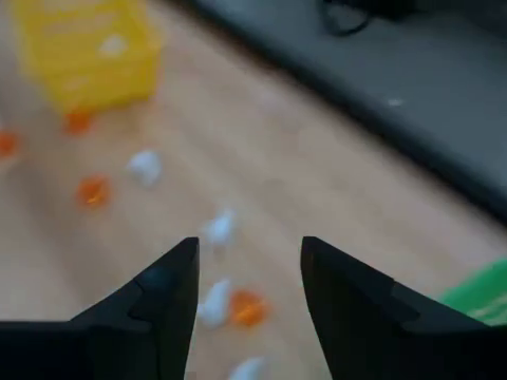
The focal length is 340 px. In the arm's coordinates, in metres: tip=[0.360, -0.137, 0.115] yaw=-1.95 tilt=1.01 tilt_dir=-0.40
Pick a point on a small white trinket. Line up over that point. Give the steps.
Small white trinket: pixel (211, 309)
Spot straight below the gripper: (228, 346)
Gap right in the image ≈ -0.010 m
Gap up in the image ≈ 0.021 m
Image right, in the arm's axes = (cos(yaw), sin(yaw)) = (cos(-1.95), sin(-1.95)) = (-0.370, -0.929)
Image up, in the arm's axes = (-sin(yaw), cos(yaw)) = (0.929, -0.370)
Move = gap right · image right + gap up · image up = -0.010 · (-0.370, -0.929) + 0.021 · (0.929, -0.370) = (0.023, 0.002) m
Goal = tip + move = (0.360, -0.137) + (0.023, 0.002) = (0.383, -0.135) m
Length of the move = √(0.023² + 0.002²) = 0.023 m
Lined up before the move (within 0.02 m)? 0.023 ≥ 0.02, so no
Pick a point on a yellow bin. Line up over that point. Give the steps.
Yellow bin: pixel (90, 46)
Spot straight below the gripper: (228, 346)
Gap right in the image ≈ -0.147 m
Gap up in the image ≈ 0.295 m
Image right, in the arm's axes = (cos(yaw), sin(yaw)) = (cos(-1.95), sin(-1.95)) = (-0.370, -0.929)
Image up, in the arm's axes = (-sin(yaw), cos(yaw)) = (0.929, -0.370)
Move = gap right · image right + gap up · image up = -0.147 · (-0.370, -0.929) + 0.295 · (0.929, -0.370) = (0.328, 0.027) m
Goal = tip + move = (0.360, -0.137) + (0.328, 0.027) = (0.688, -0.110) m
Length of the move = √(0.328² + 0.027²) = 0.329 m
Lined up before the move (within 0.02 m)? 0.329 ≥ 0.02, so no
